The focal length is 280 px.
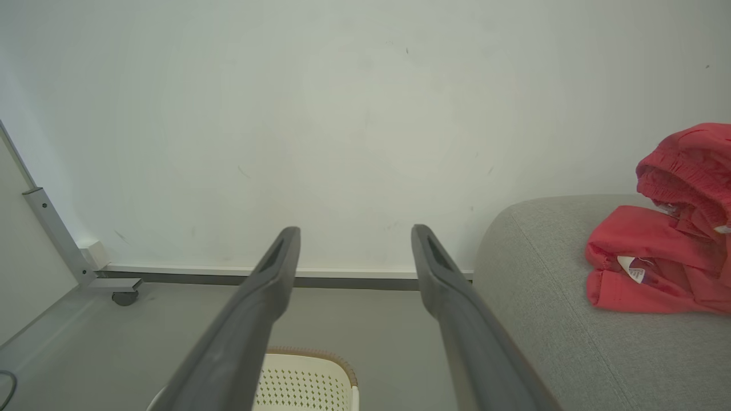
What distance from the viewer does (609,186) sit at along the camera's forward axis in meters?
0.589

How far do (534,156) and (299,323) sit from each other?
2.194 feet

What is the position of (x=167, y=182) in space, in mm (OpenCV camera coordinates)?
(-512, -54, 716)

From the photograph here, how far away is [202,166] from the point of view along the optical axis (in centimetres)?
68.7

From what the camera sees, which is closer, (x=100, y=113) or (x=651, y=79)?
(x=651, y=79)

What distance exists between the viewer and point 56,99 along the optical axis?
65.4 cm

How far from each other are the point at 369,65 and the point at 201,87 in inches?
14.56

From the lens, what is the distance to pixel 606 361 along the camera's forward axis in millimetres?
247

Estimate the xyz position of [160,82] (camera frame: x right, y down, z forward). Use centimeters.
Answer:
(-45.7, -26.9, 61.2)

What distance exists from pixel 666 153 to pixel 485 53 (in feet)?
1.148

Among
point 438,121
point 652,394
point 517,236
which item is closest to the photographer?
point 652,394

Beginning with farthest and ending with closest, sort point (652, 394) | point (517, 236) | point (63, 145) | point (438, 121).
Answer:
1. point (63, 145)
2. point (438, 121)
3. point (517, 236)
4. point (652, 394)

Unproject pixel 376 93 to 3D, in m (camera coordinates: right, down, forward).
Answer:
(0.022, -0.223, 0.570)

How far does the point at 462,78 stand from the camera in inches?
21.24

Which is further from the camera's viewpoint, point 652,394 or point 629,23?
point 629,23

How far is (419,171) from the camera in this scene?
2.058 feet

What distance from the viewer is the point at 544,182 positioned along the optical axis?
23.76 inches

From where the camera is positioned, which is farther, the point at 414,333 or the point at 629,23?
the point at 414,333

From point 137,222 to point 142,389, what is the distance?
0.432 metres

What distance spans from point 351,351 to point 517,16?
0.740 meters

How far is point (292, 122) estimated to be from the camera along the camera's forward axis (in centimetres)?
61.5

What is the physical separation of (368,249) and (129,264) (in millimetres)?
748

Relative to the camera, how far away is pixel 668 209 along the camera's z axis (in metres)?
0.277
